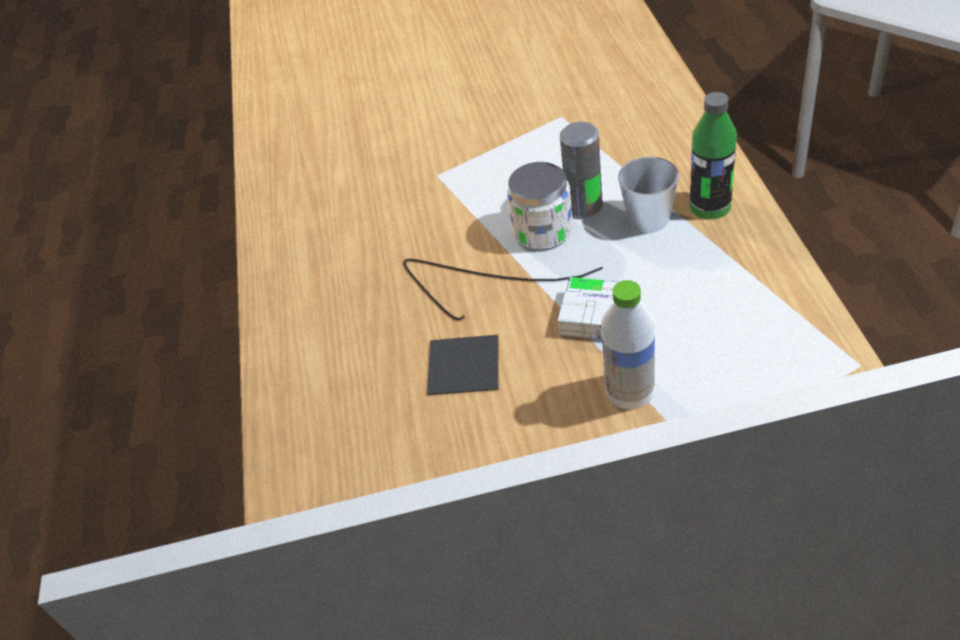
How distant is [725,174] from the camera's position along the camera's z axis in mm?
1255

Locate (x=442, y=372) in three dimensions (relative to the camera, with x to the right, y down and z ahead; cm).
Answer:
(-4.7, 6.6, 118.8)

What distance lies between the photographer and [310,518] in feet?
1.996

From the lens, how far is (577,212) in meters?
1.340

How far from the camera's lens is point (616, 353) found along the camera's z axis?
3.428ft

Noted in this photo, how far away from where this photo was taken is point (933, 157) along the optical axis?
7.302 feet

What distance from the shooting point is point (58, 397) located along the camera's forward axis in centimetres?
209.6

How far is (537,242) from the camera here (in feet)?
4.271

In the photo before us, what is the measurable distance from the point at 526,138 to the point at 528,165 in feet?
0.691

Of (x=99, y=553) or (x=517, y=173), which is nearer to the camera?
(x=517, y=173)

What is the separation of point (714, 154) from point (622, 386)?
0.355 m

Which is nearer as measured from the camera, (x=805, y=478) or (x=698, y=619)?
(x=805, y=478)

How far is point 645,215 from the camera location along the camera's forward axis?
1.279 metres

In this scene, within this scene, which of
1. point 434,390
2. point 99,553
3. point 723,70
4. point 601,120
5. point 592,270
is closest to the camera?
point 434,390

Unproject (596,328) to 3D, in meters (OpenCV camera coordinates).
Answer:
(0.146, 0.011, 1.179)

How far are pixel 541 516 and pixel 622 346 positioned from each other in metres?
0.424

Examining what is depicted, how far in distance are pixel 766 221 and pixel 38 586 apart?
1.461 meters
